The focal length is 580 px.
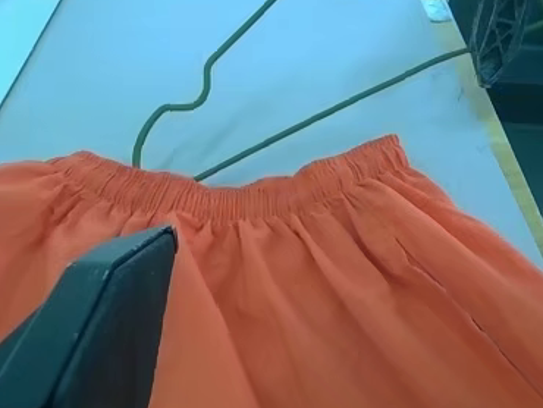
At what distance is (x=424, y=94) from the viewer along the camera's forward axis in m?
0.417

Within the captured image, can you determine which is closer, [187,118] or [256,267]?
[256,267]

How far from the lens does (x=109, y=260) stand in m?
0.084

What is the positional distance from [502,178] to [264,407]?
7.84 inches

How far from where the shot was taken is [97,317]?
7.2 centimetres

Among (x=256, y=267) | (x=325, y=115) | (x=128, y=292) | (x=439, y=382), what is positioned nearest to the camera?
(x=128, y=292)

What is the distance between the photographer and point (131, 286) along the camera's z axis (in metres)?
0.083

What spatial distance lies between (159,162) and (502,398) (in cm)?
28.7

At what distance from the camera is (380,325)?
0.256 m

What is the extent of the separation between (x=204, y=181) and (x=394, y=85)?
160 mm

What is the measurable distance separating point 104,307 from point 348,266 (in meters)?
0.223

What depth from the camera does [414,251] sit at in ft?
0.921

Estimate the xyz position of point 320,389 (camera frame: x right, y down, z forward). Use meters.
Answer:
(0.022, 0.081, 0.250)

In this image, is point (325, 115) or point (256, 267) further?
point (325, 115)

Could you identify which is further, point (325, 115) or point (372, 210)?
point (325, 115)

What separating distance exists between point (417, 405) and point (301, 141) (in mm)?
221

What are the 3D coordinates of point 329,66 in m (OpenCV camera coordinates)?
(0.048, -0.112, 0.471)

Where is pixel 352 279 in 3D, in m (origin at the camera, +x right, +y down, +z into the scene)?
(0.040, 0.037, 0.281)

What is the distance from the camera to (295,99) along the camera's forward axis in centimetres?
44.7

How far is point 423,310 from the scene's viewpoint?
0.263m

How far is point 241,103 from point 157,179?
0.123 meters

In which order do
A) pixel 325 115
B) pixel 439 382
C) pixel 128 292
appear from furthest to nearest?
1. pixel 325 115
2. pixel 439 382
3. pixel 128 292

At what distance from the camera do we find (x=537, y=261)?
0.292 meters
